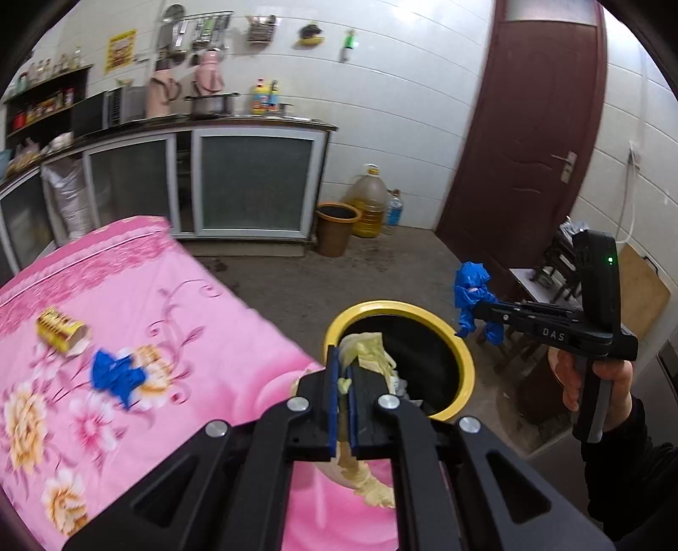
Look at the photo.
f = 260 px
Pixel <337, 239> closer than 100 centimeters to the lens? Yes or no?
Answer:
No.
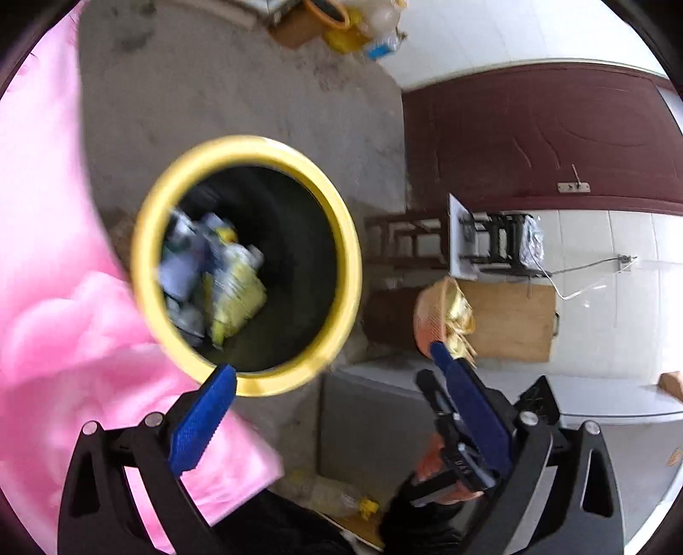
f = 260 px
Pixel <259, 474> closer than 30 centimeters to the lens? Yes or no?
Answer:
Yes.
